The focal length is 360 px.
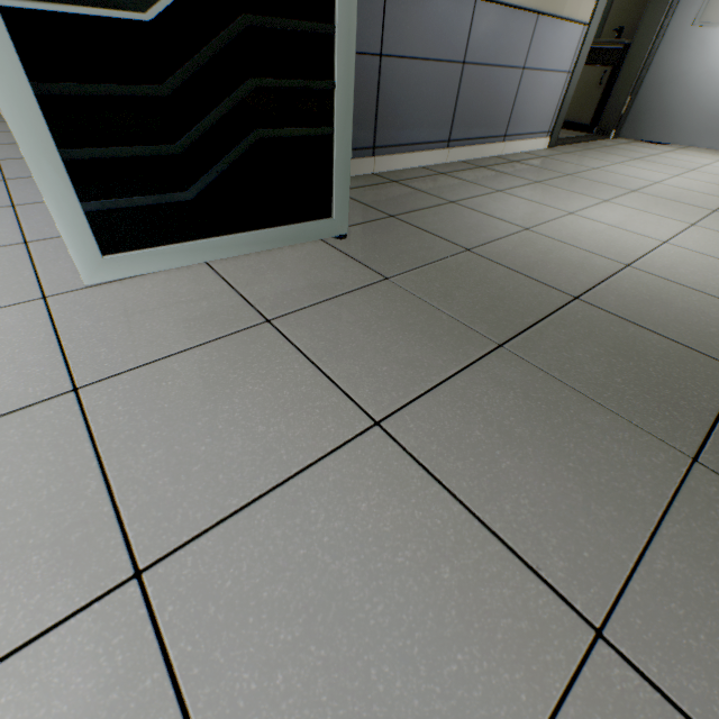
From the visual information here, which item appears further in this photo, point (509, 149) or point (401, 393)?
point (509, 149)

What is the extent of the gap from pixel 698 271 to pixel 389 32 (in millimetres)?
2112

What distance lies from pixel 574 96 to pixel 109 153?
620cm

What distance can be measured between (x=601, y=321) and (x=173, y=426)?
4.35ft

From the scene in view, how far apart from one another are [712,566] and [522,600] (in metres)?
0.36

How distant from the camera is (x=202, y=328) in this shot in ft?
3.45

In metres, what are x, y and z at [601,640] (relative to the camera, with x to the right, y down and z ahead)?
(0.36, 0.42, 0.53)

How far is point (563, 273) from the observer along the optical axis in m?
1.49

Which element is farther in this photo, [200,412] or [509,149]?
[509,149]

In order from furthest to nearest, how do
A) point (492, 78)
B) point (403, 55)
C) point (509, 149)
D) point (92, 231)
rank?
point (509, 149), point (492, 78), point (403, 55), point (92, 231)

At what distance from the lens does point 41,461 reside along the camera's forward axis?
27.4 inches

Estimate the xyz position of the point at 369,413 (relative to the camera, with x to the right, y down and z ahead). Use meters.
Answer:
(0.02, 0.13, 0.84)

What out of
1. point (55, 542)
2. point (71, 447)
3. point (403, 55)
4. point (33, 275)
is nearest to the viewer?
point (55, 542)

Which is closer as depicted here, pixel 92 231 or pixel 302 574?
pixel 302 574

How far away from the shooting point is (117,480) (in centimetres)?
68

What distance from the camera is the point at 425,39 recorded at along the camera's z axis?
2.31 m

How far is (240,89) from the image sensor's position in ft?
3.66

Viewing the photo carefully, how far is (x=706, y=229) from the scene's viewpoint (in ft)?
6.74

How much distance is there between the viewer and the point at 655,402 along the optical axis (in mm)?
929

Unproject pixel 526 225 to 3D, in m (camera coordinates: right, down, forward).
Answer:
(0.89, -0.72, 1.92)

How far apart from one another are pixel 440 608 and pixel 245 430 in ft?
1.62

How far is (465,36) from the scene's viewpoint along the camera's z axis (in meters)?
2.49

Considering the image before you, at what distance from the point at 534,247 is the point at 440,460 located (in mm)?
1354
